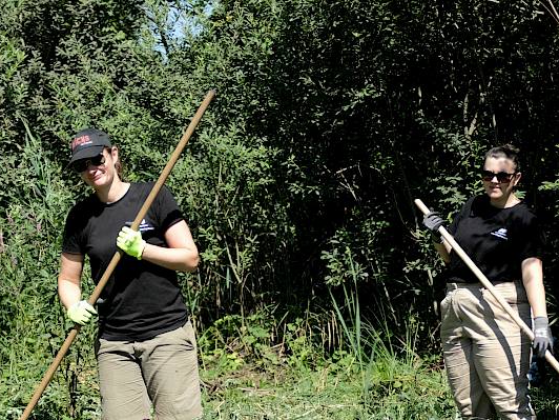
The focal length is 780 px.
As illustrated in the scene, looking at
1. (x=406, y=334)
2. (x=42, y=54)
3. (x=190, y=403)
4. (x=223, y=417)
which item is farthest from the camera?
(x=42, y=54)

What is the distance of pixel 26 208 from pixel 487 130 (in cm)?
339

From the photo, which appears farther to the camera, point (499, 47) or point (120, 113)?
point (120, 113)

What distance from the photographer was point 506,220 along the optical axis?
3485 mm

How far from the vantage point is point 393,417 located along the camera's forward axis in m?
4.60

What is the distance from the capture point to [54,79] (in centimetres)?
876

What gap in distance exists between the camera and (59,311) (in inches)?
195

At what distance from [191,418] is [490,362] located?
1345mm

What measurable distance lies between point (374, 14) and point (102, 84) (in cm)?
299

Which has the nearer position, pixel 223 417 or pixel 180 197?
pixel 223 417

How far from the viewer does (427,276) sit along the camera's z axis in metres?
5.83

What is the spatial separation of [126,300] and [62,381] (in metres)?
2.37

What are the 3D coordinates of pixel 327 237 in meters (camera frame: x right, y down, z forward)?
(0.39, 0.22, 6.39)

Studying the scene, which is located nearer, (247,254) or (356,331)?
(356,331)

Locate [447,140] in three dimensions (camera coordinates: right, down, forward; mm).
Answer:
(1132, -469, 5319)

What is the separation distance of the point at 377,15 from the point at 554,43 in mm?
1153

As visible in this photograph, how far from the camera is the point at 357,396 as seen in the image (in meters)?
5.29

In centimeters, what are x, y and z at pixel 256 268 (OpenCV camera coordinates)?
(-20, 51, 672)

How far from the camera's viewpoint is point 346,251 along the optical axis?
587cm

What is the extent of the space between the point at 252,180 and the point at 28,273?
6.55 feet

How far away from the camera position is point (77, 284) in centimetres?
345

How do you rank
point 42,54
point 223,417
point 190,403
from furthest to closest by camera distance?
point 42,54, point 223,417, point 190,403

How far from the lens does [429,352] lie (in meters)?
5.88
